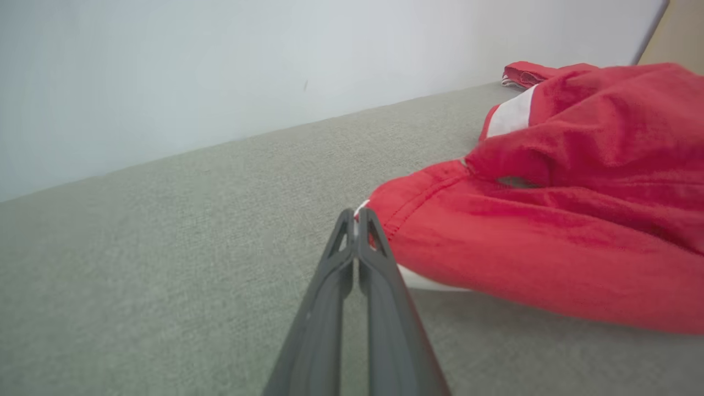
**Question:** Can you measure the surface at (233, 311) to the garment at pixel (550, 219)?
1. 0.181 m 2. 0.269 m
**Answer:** 1

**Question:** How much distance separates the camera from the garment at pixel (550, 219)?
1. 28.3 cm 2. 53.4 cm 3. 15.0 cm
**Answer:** 3

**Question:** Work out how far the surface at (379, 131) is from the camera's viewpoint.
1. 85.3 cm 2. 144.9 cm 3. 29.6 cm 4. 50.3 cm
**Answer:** 3

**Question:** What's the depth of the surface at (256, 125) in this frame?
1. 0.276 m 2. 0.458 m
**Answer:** 2

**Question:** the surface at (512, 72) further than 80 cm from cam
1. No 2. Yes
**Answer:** 1

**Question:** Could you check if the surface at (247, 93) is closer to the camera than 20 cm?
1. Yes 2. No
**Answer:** 2

